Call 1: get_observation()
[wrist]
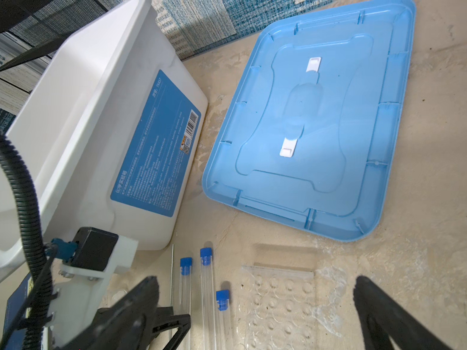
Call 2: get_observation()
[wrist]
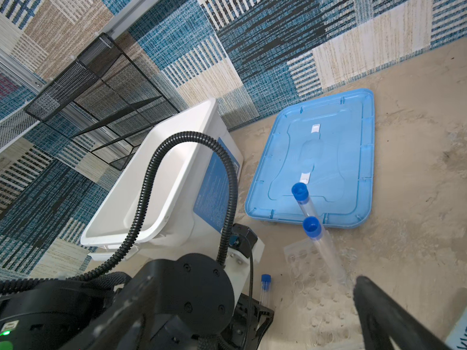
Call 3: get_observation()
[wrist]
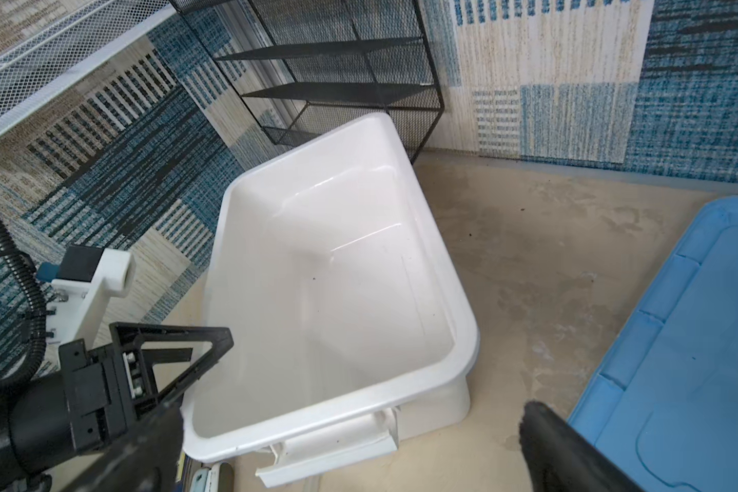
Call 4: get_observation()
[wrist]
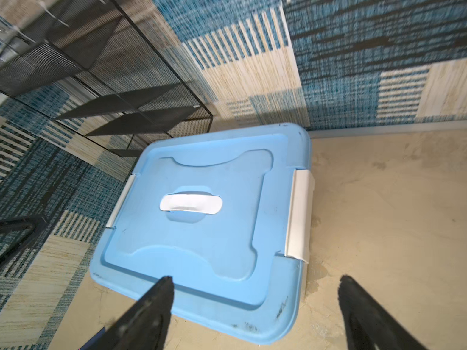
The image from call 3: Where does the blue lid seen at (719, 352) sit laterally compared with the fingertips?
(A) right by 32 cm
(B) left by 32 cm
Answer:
A
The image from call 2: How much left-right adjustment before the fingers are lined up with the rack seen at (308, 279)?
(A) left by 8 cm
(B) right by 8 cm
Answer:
B
